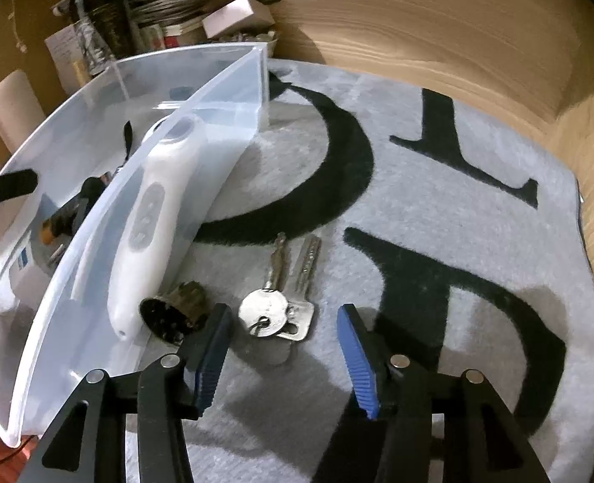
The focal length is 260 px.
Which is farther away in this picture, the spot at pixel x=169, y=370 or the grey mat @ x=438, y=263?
grey mat @ x=438, y=263
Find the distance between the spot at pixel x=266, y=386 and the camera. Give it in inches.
4.2
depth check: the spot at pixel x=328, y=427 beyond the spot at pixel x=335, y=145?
No
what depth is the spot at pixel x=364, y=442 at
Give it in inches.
3.5
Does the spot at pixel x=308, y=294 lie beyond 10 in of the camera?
No
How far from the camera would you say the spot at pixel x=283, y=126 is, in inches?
8.3
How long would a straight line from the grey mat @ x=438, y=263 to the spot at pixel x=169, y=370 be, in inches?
5.8
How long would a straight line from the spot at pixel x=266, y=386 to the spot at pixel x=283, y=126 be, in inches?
7.7
